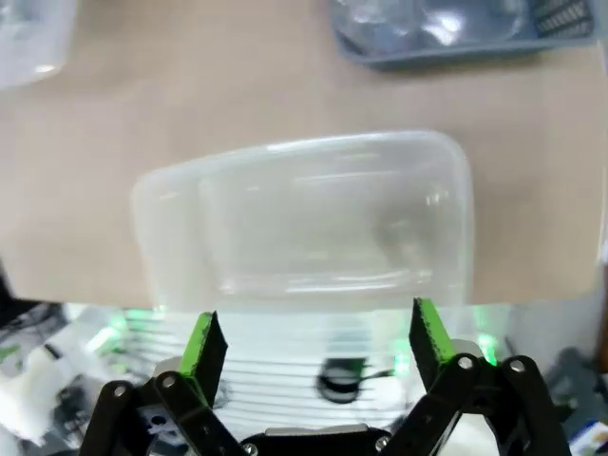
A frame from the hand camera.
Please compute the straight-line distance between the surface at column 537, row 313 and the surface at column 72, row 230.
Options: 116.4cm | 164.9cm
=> 164.9cm
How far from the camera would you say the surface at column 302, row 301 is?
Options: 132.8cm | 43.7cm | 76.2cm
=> 43.7cm
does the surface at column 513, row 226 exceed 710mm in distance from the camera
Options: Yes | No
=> No
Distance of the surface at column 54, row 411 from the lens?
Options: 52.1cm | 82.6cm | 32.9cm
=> 52.1cm
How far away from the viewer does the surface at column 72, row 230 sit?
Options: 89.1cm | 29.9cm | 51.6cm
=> 51.6cm
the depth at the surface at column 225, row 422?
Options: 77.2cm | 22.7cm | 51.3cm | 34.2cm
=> 77.2cm
